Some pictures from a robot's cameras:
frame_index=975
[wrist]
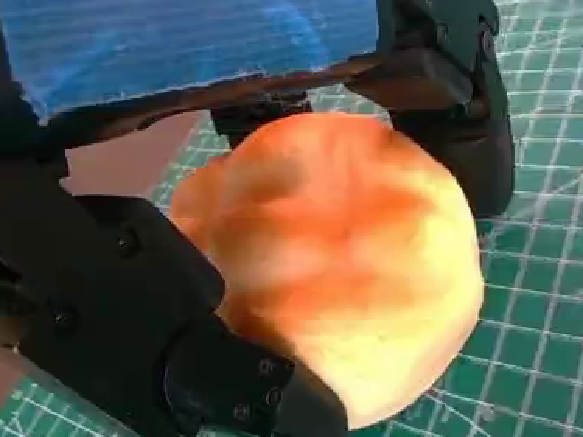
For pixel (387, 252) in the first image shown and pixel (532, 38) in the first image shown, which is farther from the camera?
It's pixel (532, 38) in the first image shown.
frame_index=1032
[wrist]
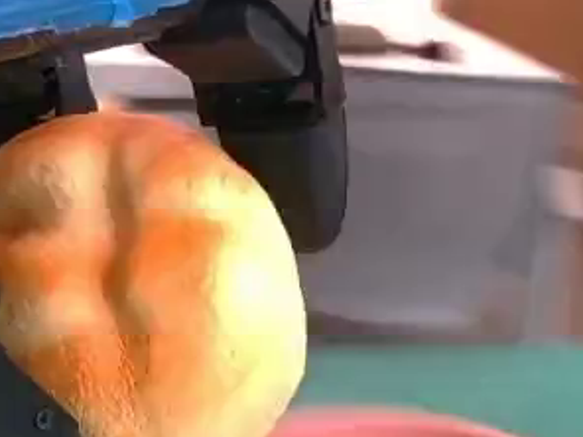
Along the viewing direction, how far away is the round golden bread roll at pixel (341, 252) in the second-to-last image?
About 12 centimetres from the camera.
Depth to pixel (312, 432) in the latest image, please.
I'd say 29 centimetres.
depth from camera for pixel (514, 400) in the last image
I'd say 49 centimetres.
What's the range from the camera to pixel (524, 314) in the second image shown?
107 centimetres or so.
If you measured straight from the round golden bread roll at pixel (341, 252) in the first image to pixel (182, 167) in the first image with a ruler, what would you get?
About 14 centimetres apart.
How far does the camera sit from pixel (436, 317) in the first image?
12 centimetres, roughly.
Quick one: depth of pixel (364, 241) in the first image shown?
Looks like 12 centimetres.
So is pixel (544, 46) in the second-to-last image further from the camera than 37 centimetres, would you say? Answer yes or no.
no
